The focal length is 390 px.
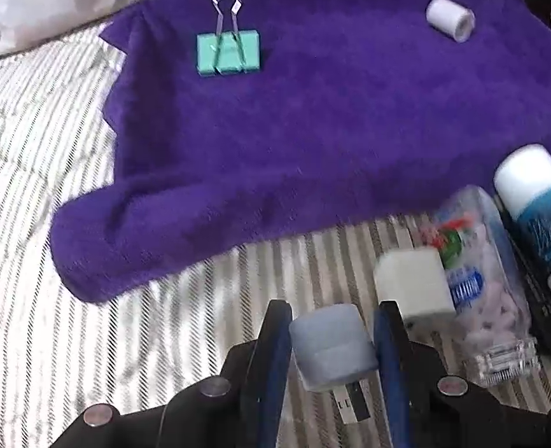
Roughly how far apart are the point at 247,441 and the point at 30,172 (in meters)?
0.23

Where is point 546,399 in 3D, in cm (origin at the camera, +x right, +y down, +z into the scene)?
(11.7, 8.1, 13.0)

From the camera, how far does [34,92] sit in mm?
268

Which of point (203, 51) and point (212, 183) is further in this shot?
point (203, 51)

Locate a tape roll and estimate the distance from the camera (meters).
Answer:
(450,18), 0.259 meters

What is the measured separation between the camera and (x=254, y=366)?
0.294 ft

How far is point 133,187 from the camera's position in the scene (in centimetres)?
15.4

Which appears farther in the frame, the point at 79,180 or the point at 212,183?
the point at 79,180

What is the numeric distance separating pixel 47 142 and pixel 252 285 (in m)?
0.18

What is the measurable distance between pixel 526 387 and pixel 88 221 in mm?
198

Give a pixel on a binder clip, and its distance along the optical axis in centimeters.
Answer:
[228,53], 24.3 centimeters

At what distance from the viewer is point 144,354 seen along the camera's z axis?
156mm

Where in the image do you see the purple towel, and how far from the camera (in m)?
[338,115], 0.224 m

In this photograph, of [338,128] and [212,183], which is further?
[338,128]

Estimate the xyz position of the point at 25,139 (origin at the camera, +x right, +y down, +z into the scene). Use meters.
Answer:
(-0.183, -0.058, 0.237)

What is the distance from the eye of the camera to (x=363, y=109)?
22.6 cm

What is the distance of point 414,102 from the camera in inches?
9.02

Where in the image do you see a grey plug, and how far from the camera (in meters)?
[333, 347], 0.099 meters

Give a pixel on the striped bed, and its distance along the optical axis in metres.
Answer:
[20,280], 0.177 metres

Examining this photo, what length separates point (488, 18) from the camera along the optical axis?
0.951 feet

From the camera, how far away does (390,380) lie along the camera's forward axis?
8.7cm

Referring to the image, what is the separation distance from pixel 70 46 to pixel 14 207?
185 mm
